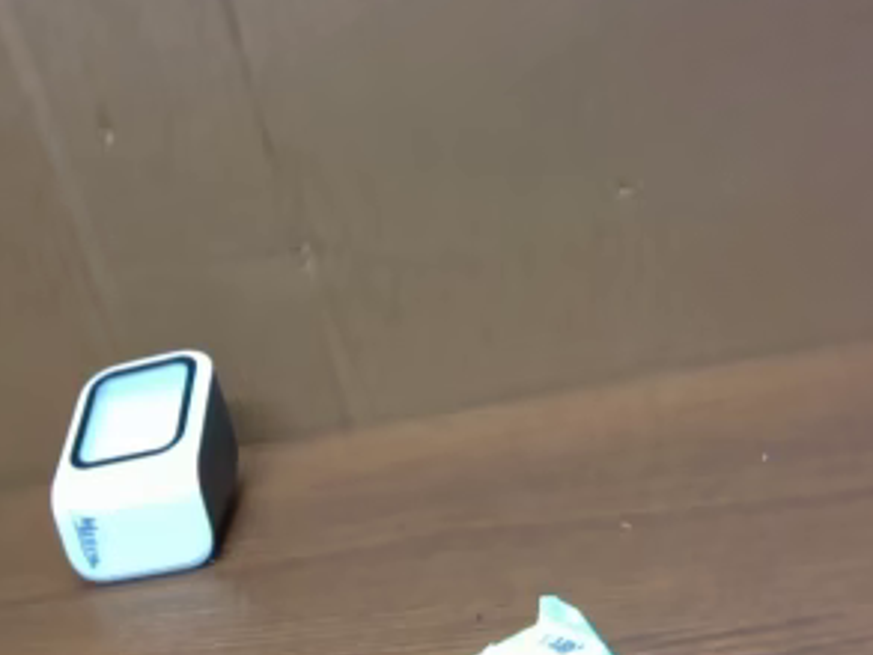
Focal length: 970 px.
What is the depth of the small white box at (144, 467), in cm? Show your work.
True size: about 10.8 cm
Endpoints: (54, 486), (235, 449)
Size in pixels = sqrt((235 - 54)^2 + (486 - 449)^2) = 185 px
Distance = focal length * true size / size in pixels = 970 * 10.8 / 185 = 56.6 cm
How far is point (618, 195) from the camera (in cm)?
55.3
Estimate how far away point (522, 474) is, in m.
0.53
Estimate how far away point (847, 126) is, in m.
0.51
